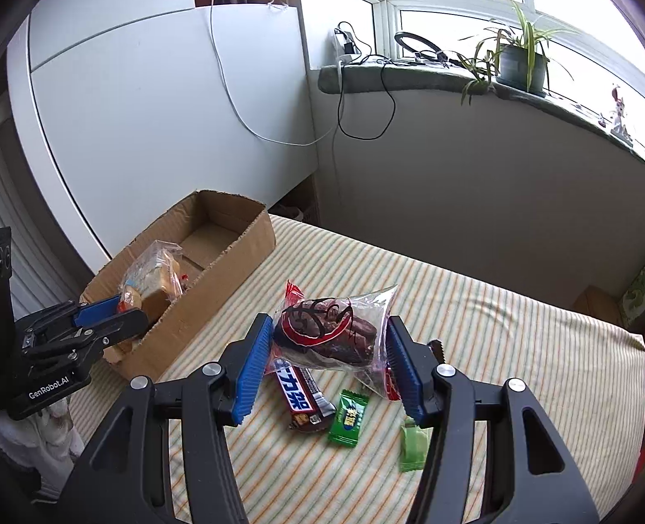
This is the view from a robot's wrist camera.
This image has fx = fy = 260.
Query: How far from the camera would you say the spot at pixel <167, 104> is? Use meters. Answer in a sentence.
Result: The camera is separated from the spot at pixel <167, 104> by 0.305 m.
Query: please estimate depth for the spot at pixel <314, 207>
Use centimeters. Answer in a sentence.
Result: The estimated depth of the spot at pixel <314, 207> from the camera is 86.2 cm.
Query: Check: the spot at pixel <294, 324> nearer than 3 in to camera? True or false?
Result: false
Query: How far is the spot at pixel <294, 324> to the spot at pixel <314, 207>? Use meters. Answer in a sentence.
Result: The 3D distance between the spot at pixel <294, 324> and the spot at pixel <314, 207> comes to 0.782 m.
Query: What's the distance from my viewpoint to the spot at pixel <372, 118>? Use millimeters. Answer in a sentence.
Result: The camera is separated from the spot at pixel <372, 118> by 551 mm.
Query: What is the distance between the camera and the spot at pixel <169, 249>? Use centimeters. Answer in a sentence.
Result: The estimated depth of the spot at pixel <169, 249> from the camera is 26.1 cm.
